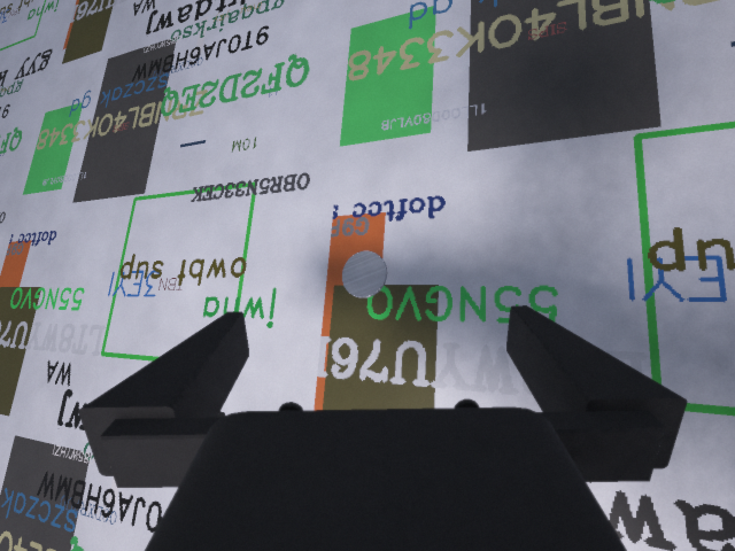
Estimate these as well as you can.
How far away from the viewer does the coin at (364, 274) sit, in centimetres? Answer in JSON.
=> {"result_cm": 20.0}
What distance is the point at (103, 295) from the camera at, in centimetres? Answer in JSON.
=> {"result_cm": 27.4}
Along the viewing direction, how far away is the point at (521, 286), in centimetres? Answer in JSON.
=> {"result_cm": 17.3}
